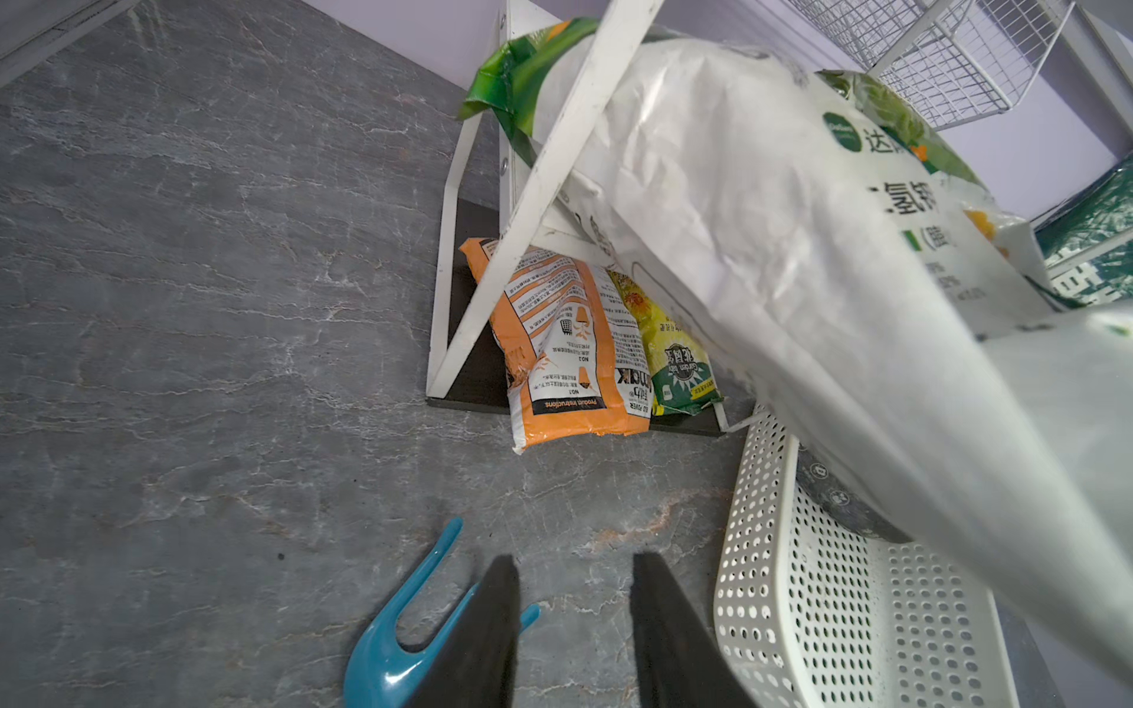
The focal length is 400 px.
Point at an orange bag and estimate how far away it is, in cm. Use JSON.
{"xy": [564, 328], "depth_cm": 27.2}
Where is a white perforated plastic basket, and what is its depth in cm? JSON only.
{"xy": [851, 620], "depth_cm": 37.8}
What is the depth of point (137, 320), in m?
0.228
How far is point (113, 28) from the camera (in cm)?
30.5
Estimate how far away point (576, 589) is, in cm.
27.4
